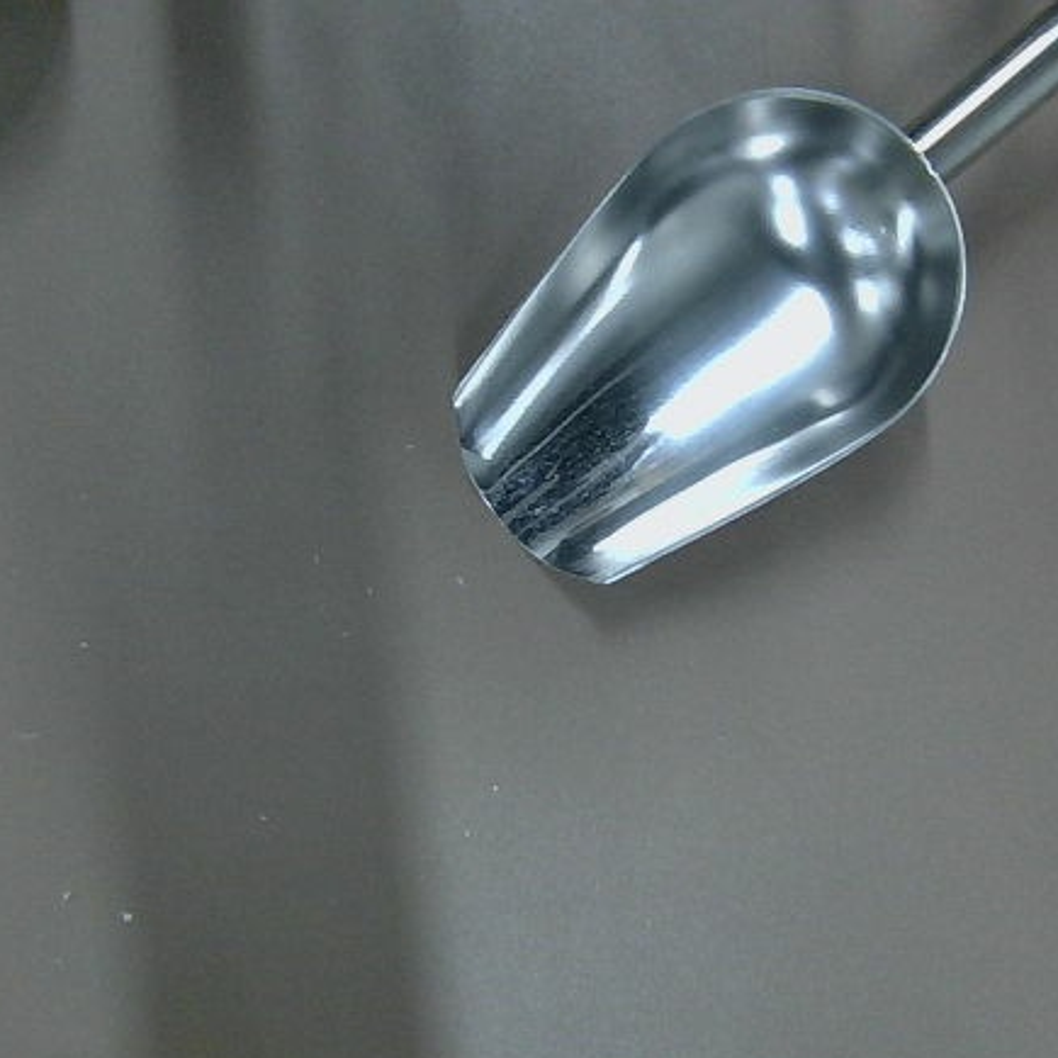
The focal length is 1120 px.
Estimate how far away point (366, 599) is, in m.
0.336
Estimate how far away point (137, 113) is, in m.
0.334
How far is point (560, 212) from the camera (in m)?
0.333
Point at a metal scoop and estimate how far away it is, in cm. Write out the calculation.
Position in the image: (718, 329)
Endpoints: (696, 118), (935, 374)
Span in the image = sqrt((935 - 696)^2 + (374 - 118)^2) = 350 px
True span: about 9.2 cm
Distance = focal length * true span / span in the image = 1120 * 9.2 / 350 = 29.4 cm
